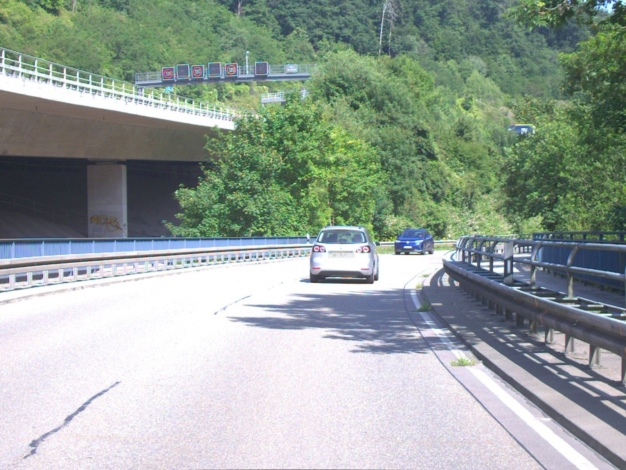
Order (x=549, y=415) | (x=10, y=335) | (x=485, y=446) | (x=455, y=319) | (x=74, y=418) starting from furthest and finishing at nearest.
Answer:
(x=455, y=319), (x=10, y=335), (x=549, y=415), (x=74, y=418), (x=485, y=446)

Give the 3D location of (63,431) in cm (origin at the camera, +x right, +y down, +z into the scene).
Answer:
(-180, 140, 963)

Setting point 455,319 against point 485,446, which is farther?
point 455,319

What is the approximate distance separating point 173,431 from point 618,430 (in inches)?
127

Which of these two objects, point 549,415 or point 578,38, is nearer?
point 549,415

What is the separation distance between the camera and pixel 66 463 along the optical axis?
330 inches

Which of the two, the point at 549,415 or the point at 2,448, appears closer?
the point at 2,448

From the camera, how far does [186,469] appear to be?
8.30 metres

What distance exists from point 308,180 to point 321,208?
3.10 m

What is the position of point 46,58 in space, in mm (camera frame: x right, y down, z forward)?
(-11705, -7700, 58605)

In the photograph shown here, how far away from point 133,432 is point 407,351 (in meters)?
7.44

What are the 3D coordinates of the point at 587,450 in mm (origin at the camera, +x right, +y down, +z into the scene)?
(1905, 1484, 9356)

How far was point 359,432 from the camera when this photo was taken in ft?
32.4

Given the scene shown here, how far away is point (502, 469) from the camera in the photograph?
8728 mm

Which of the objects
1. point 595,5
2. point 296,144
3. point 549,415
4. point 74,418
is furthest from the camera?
point 296,144

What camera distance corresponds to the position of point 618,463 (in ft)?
27.8

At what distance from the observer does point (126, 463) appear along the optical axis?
835 centimetres

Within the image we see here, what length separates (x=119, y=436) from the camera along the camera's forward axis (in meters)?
9.55

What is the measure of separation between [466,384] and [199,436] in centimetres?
432

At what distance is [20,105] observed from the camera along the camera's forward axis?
6466 centimetres

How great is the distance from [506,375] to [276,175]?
55408mm

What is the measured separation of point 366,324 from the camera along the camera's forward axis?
21421 mm

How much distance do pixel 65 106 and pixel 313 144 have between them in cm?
1569
